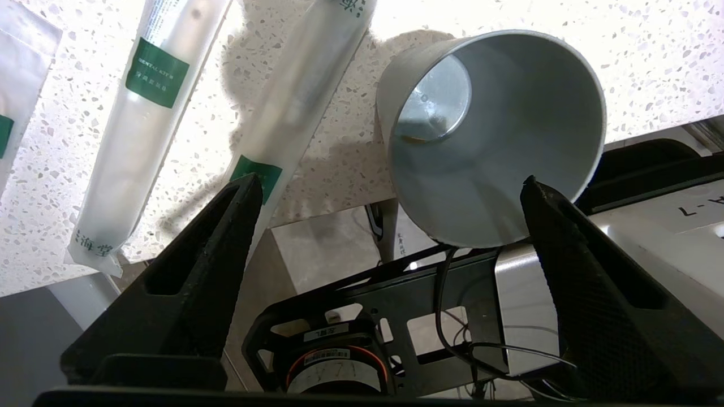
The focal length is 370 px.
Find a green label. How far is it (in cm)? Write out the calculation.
Location: (158, 73)
Opposite edges: (143, 96), (165, 52)
Size in the image = sqrt((165 - 143)^2 + (96 - 52)^2) = 49 px
Physical size: about 2.8 cm
Depth = focal length * physical size / size in the image = 370 * 2.8 / 49 = 21.1 cm
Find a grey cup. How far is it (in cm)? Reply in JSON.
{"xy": [492, 136], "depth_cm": 20.0}
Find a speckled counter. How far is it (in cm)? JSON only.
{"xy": [350, 164], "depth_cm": 24.4}
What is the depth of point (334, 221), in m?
1.345
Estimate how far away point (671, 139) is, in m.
0.402
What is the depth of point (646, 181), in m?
0.341
